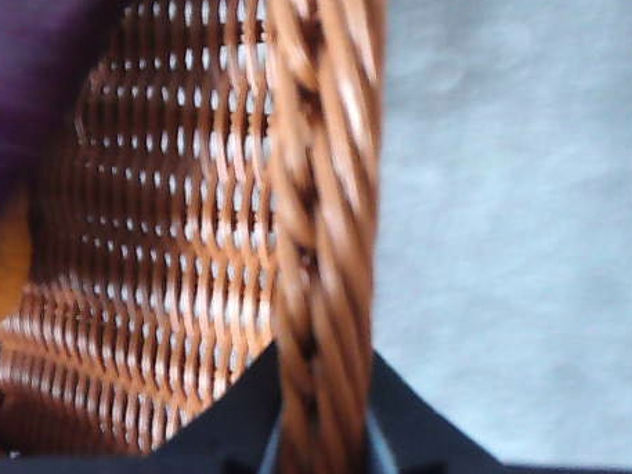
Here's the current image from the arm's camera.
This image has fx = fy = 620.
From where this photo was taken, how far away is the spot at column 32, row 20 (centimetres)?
16.1 cm

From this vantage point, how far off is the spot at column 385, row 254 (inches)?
9.7 in

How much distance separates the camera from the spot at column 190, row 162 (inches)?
7.0 in

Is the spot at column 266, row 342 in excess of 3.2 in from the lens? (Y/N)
Y

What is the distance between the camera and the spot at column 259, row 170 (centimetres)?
16.7 cm

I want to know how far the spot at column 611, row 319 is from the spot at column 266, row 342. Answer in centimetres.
11.5 cm

